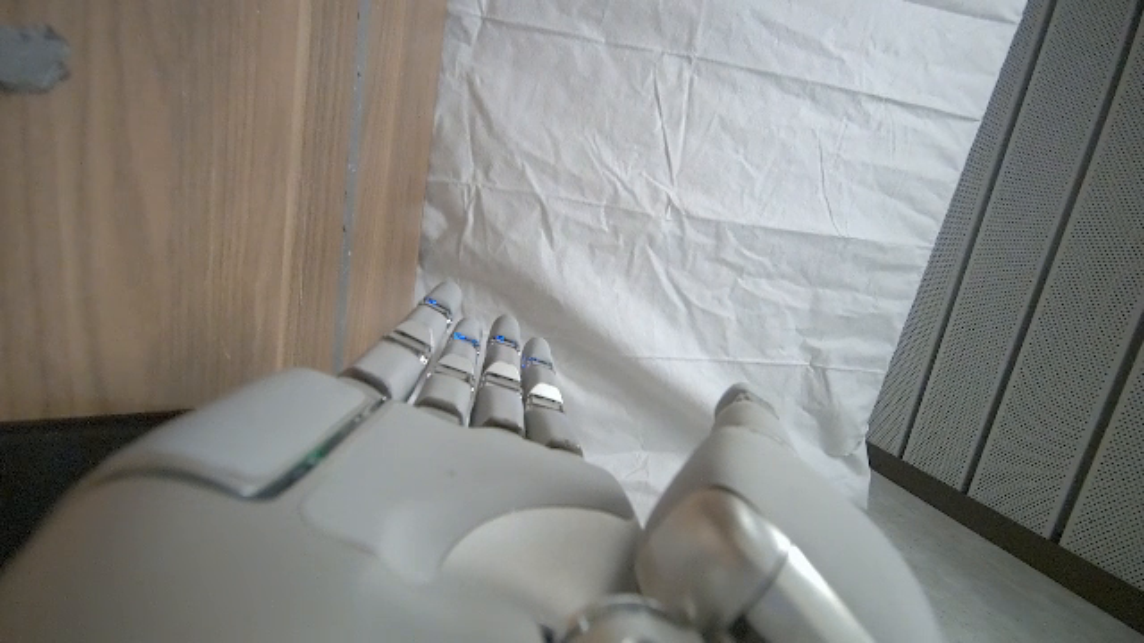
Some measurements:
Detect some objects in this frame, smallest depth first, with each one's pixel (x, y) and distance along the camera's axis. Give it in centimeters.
1. wooden panel: [170, 211], 15.3 cm
2. wooden panel: [404, 36], 37.7 cm
3. white cloth sheet: [689, 200], 59.7 cm
4. gray perforated panel: [903, 386], 140.8 cm

